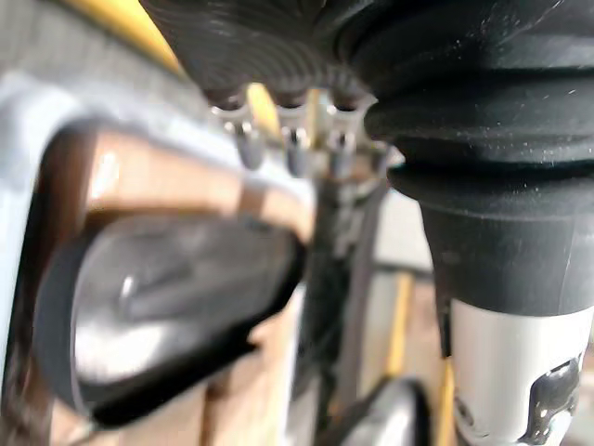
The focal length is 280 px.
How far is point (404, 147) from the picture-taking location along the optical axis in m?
0.064

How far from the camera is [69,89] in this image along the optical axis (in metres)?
0.151

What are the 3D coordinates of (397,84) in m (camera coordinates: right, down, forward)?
(0.019, -0.030, 0.059)

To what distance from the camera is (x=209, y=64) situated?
8.7 centimetres

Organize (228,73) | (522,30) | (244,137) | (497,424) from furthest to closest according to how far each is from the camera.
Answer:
1. (244,137)
2. (228,73)
3. (497,424)
4. (522,30)

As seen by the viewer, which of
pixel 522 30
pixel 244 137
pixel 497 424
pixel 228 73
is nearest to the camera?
pixel 522 30

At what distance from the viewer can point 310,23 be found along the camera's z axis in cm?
6.2

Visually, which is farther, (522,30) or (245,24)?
(245,24)

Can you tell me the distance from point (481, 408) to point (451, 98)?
0.217 ft

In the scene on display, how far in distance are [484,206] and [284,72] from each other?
0.073 metres

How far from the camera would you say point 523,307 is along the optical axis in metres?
0.055

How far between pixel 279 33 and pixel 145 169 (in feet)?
0.506

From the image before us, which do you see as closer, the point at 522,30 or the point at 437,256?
the point at 522,30

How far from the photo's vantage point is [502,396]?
60 mm

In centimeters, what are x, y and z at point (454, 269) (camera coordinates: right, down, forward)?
(3.3, 0.9, 6.3)

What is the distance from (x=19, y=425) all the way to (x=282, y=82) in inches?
8.96

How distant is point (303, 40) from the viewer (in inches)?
2.76

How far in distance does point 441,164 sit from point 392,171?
0.62 inches

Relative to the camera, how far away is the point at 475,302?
0.060m

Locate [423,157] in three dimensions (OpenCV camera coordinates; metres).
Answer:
(0.025, -0.016, 0.060)

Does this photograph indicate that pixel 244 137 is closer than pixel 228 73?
No

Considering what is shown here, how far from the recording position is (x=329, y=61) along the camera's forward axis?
7.8cm

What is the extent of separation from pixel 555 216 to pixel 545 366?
31 millimetres
